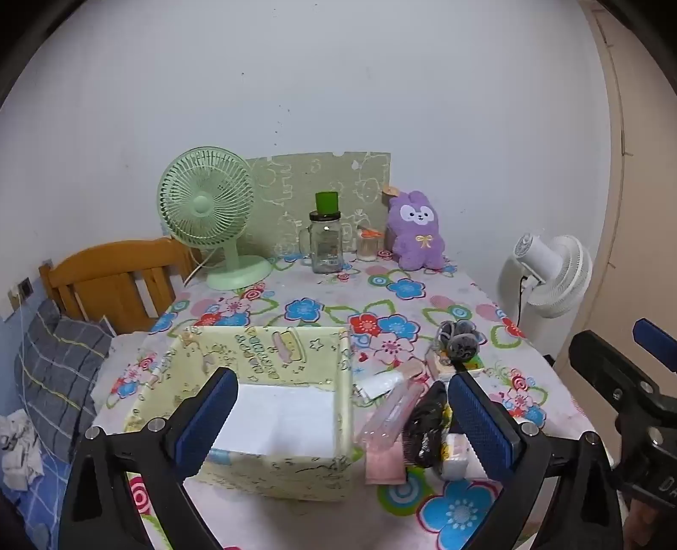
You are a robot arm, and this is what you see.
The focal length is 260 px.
Camera distance of the point at (501, 379)? Answer in a sentence. -> Measured from the camera, the point at (501, 379) is 294 millimetres away.
How far is the point at (264, 275) to the point at (168, 405)? Answer in a sentence. -> distance from the point at (264, 275) to the point at (168, 405) is roughly 430 millimetres
I'm checking: the point at (319, 407) further than 380 millimetres from the camera? True or false? -> False
Distance of the point at (373, 272) relative to the point at (415, 275)? Answer in a sentence. -> Going straight from the point at (415, 275) to the point at (373, 272) covers 100 millimetres.
Which of these two is further from the camera: the point at (415, 275), the point at (168, 405)? Answer in a sentence. -> Comparing the point at (168, 405) and the point at (415, 275), the more distant object is the point at (415, 275).
Report the depth value at the point at (254, 115). Answer in a sentence. -> The distance between the lens and the point at (254, 115) is 570 millimetres.
